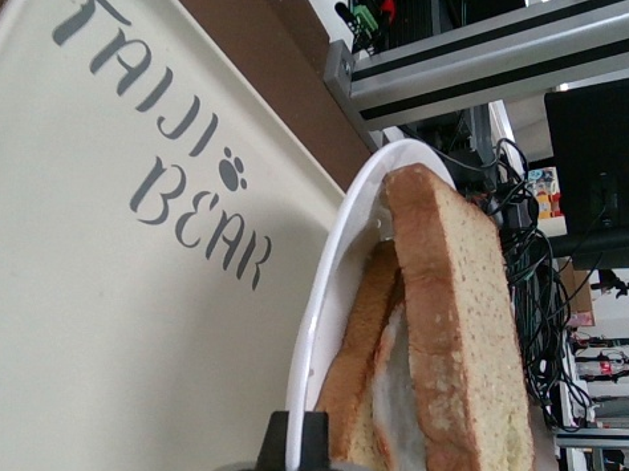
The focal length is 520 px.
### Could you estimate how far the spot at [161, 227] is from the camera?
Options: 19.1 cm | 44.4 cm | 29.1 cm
19.1 cm

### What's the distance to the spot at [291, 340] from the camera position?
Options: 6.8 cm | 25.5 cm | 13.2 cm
25.5 cm

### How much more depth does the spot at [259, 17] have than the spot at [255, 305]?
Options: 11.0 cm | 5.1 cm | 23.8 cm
5.1 cm

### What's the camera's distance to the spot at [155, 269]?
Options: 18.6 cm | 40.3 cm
18.6 cm

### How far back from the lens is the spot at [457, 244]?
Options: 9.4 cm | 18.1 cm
18.1 cm

